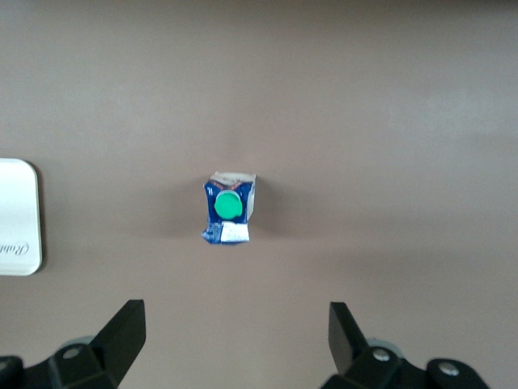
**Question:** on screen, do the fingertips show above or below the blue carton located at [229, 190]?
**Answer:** In the shot, the fingertips are below the blue carton located at [229, 190].

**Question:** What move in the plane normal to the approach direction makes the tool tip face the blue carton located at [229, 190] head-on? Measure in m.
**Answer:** Shift it 0.026 metres left and 0.039 metres up.

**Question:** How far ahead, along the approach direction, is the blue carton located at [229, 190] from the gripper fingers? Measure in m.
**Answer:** Still 0.232 metres.

